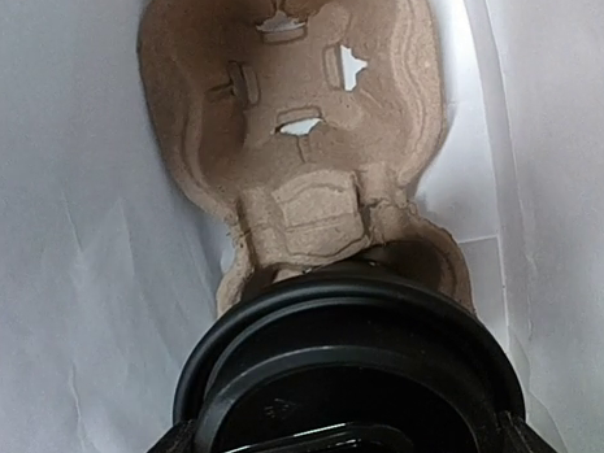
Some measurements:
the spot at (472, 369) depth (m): 0.084
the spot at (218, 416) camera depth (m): 0.080
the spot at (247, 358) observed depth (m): 0.085
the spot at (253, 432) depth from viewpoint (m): 0.082
